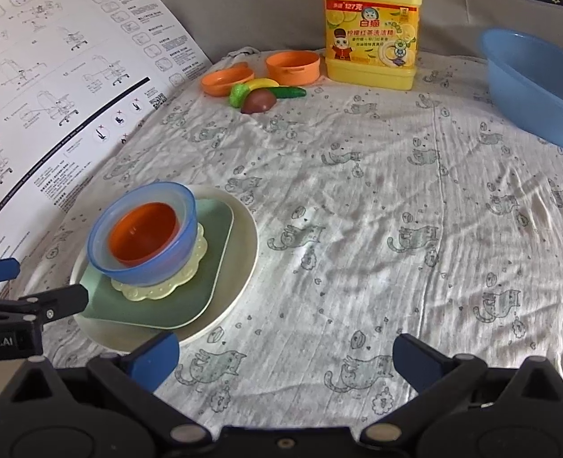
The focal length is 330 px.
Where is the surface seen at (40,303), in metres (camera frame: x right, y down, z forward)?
(-0.138, 0.039, 0.150)

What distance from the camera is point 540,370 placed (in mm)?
63

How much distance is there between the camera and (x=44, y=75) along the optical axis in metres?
0.430

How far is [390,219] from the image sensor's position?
30.4cm

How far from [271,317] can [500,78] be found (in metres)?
0.459

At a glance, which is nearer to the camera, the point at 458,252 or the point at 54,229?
the point at 458,252

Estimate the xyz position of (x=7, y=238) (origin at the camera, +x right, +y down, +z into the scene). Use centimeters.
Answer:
(-39.6, 0.4, 36.0)

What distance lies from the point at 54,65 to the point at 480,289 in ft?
2.312

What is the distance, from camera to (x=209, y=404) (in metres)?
0.206

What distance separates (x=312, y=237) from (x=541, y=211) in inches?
10.54

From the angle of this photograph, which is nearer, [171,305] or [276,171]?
[171,305]

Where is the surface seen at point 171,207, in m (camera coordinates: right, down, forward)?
(-0.094, -0.019, 0.275)

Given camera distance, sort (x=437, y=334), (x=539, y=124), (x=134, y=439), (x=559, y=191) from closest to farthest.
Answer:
1. (x=134, y=439)
2. (x=437, y=334)
3. (x=559, y=191)
4. (x=539, y=124)

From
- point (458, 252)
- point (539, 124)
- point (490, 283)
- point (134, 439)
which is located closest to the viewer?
point (134, 439)

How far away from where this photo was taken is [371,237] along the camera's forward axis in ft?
0.955

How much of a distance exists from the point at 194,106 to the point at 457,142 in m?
0.404

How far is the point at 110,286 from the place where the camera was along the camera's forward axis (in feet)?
0.908

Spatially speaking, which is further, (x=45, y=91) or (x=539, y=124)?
(x=45, y=91)

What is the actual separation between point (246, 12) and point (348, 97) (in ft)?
1.215

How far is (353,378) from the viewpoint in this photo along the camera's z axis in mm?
210

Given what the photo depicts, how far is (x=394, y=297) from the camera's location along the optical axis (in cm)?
25.1

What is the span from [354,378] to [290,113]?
36.2cm

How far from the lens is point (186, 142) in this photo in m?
0.441
